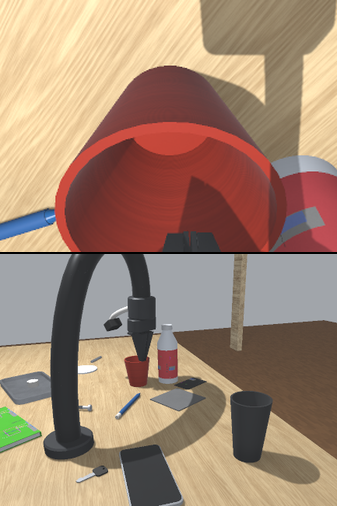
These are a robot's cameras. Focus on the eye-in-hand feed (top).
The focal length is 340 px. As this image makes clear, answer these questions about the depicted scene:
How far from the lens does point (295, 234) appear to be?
14.2 centimetres

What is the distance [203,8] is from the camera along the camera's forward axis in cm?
14.7

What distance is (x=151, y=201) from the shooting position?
0.15m

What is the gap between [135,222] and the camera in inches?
5.47

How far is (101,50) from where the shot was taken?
0.510 ft

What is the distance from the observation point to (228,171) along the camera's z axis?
0.472 ft

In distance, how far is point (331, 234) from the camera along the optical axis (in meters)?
0.13

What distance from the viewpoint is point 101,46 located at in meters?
0.15
